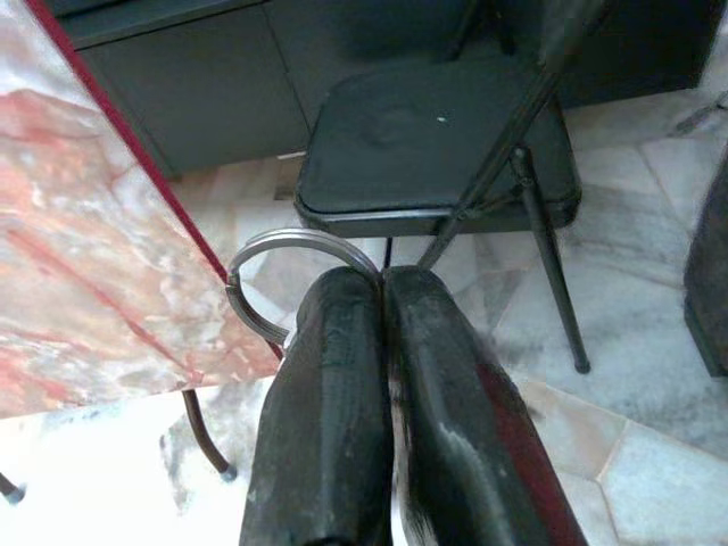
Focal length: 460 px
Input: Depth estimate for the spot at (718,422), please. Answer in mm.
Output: 688 mm.
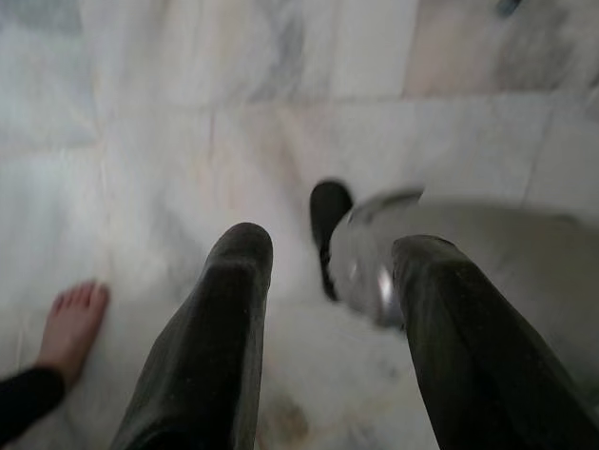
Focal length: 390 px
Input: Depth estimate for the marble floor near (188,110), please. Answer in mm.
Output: 610 mm.
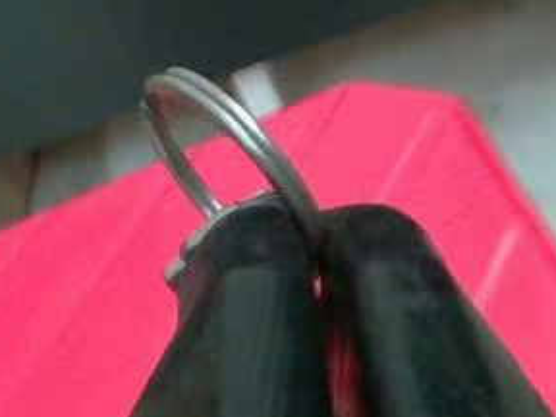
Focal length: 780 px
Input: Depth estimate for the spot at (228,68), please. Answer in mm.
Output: 710 mm.
